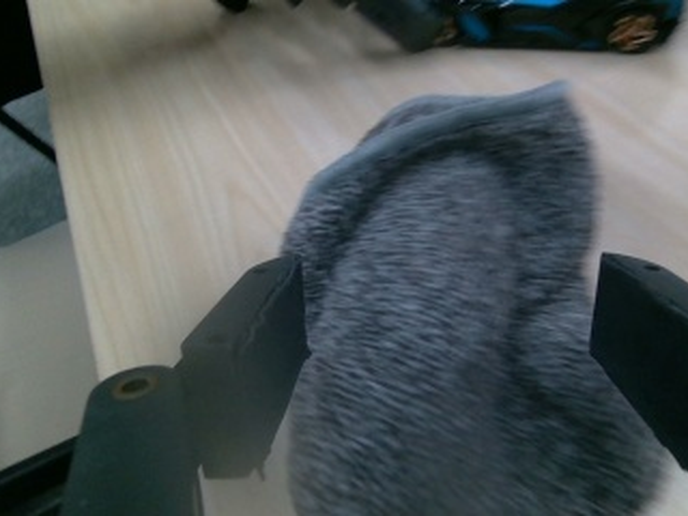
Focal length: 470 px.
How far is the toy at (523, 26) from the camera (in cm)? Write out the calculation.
Physical size ≈ 13.4 cm
Opposite edges: (379, 26), (676, 26)
Apparent size = 676 - 379 = 297 px
Depth = focal length × physical size / apparent size = 470 × 13.4 / 297 = 21.2 cm
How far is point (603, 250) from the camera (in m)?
0.163
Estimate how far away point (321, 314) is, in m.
0.158
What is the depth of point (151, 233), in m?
0.203
